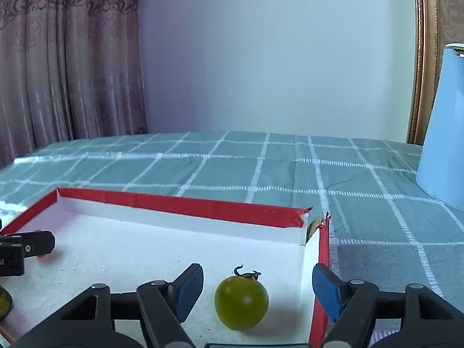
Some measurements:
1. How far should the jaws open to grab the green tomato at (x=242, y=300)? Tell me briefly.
About 2.9 cm, judging by the image.
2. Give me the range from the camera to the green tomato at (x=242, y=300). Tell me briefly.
Around 13.4 cm.
